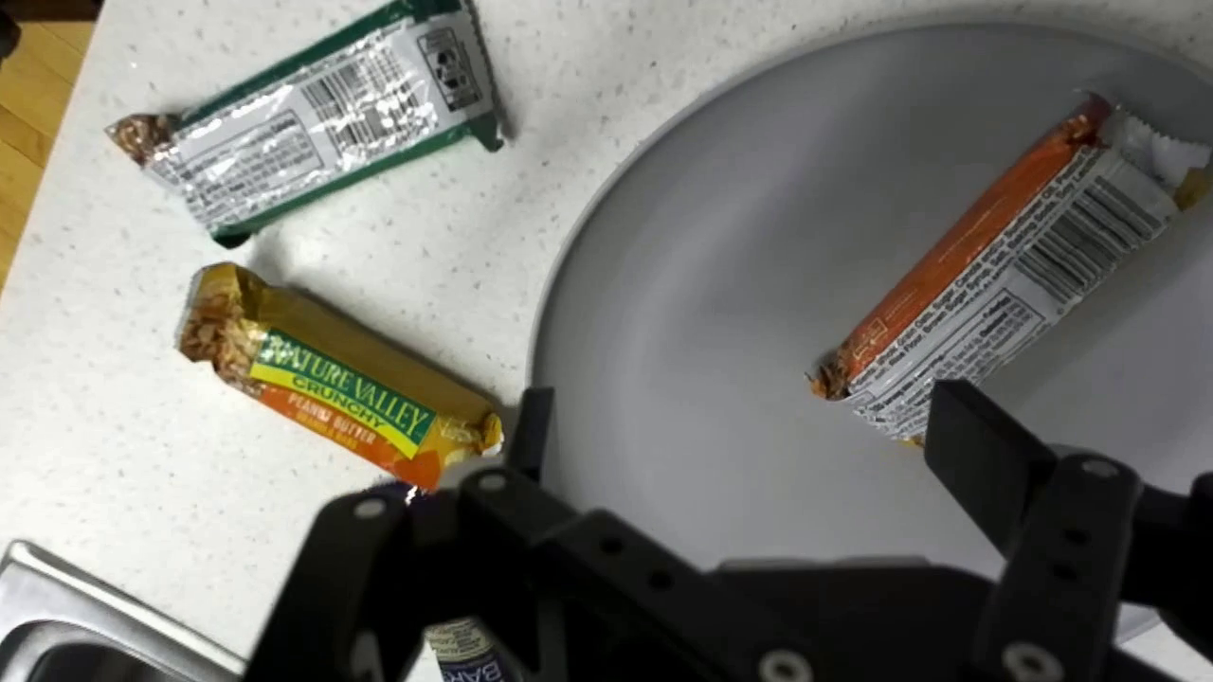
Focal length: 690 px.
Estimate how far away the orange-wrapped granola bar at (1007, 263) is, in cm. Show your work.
Physical size ~ 4.1 cm
Edges: (963, 216), (1060, 320)
Size in the image = sqrt((1060 - 963)**2 + (320 - 216)**2) = 142 px
Distance = focal length * physical size / size in the image = 690 * 4.1 / 142 = 19.9 cm
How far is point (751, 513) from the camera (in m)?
0.281
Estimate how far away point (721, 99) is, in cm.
20.4
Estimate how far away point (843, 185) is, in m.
0.221
